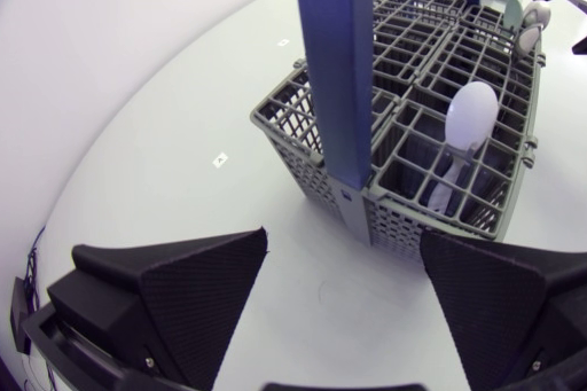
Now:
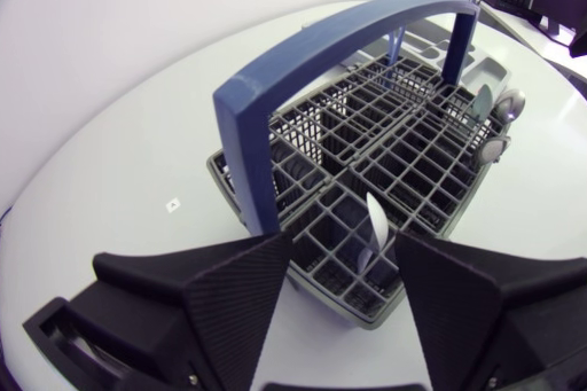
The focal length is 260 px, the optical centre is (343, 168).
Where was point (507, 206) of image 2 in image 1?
[548, 113]
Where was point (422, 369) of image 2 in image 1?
hidden
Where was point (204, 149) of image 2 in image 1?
[245, 103]
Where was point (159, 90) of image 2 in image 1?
[182, 69]
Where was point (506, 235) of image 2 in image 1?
[554, 138]
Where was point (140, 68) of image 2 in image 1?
[156, 56]
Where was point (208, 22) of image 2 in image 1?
[216, 0]
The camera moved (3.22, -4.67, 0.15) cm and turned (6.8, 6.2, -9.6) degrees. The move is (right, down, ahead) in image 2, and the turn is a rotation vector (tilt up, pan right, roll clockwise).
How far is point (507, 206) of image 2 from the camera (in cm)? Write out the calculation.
In image 1: (548, 113)
Lens distortion: too large to triangulate
Depth by eye ≈ 28.9 cm
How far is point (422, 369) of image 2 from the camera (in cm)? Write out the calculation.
In image 1: hidden, so can't triangulate
Depth by eye ≈ 17.8 cm
